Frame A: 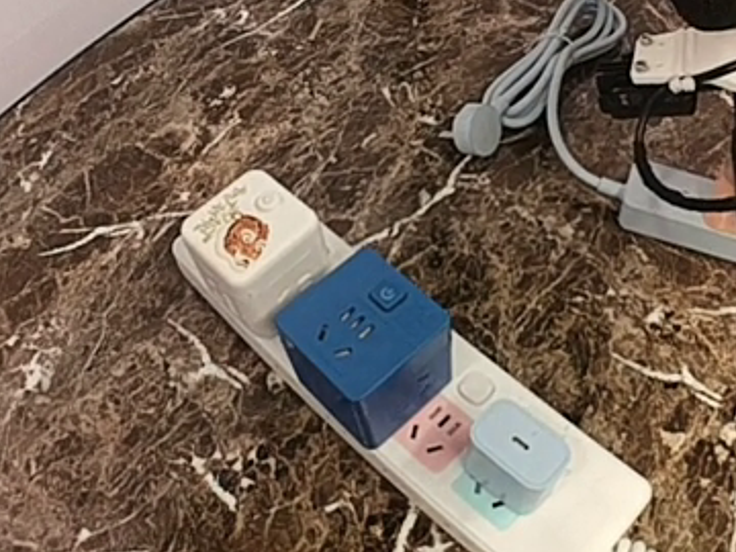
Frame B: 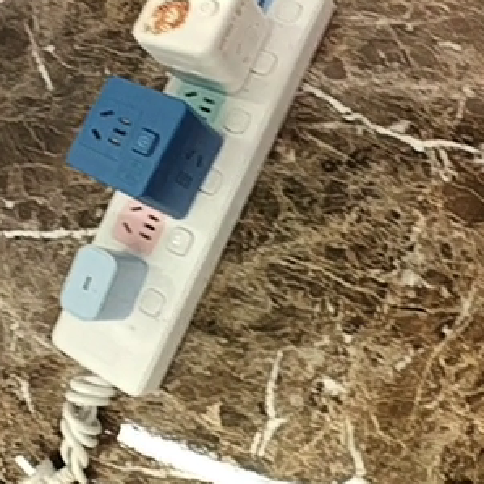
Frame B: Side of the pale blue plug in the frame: left.
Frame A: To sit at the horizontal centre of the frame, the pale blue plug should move left.
